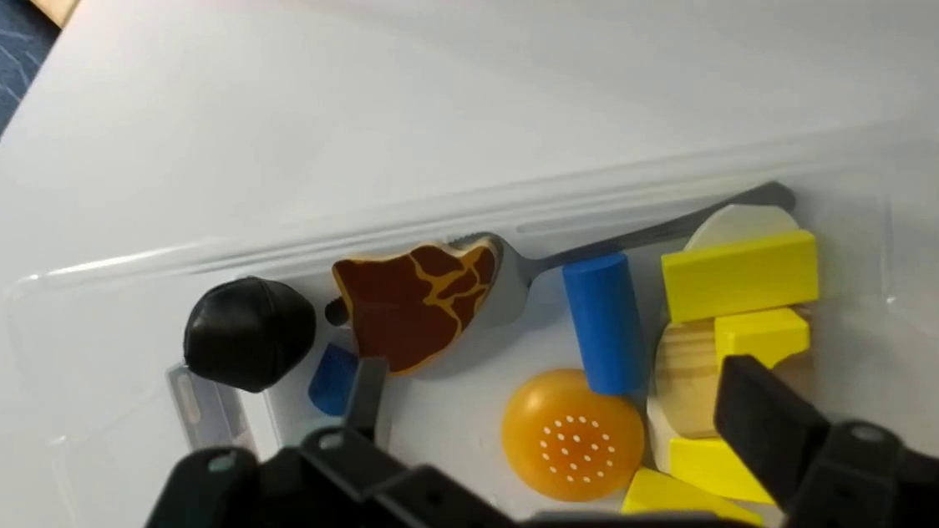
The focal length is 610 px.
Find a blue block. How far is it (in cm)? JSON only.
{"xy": [606, 326], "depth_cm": 27.5}
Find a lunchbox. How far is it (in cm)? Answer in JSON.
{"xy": [452, 427], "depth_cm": 33.7}
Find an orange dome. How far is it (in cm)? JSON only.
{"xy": [574, 443], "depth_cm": 28.4}
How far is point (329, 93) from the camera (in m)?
0.30
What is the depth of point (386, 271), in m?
0.29
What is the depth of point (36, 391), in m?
0.39
